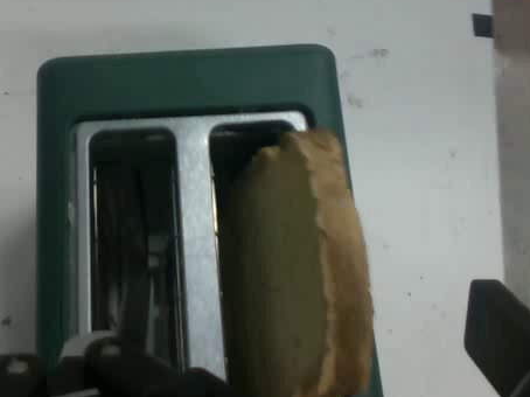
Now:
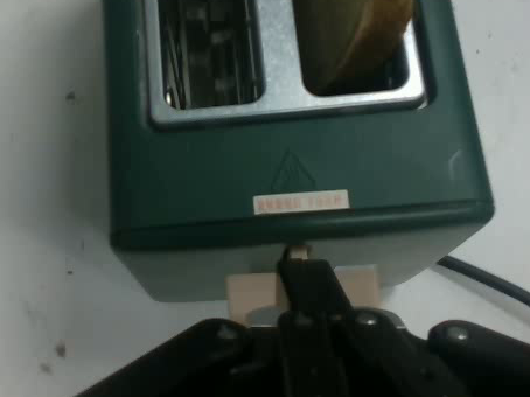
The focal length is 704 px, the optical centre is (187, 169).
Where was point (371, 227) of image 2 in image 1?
out of view
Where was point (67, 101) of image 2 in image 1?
[2, 325]
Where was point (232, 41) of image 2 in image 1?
[170, 317]
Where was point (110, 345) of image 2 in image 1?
out of view
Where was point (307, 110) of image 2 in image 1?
out of view
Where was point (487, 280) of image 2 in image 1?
out of view
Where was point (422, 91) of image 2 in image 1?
out of view
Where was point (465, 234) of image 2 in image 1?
out of view
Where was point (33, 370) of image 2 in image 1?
out of view
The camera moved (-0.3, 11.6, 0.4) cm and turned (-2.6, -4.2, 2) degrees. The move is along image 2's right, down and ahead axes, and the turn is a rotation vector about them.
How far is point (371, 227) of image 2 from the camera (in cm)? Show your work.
In image 1: out of view, so can't triangulate
Depth by eye: about 22.8 cm
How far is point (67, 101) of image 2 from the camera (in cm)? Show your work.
In image 1: (2, 325)
Lens distortion: small
Corrected for the turn = (2, 325) rotated by (2.6, 4.2, -2) degrees = (62, 295)
Disparity in y = 295 - 101 = 194 px
Pixels from centre = 295 - 169 = 126 px
Depth = (focal length * move down - pixels from centre * move ahead) / disparity = (704 * 11.6 - 126 * 0.4) / 194 = (8166.4 - 50.4) / 194 = 8116 / 194 = 41.8 cm
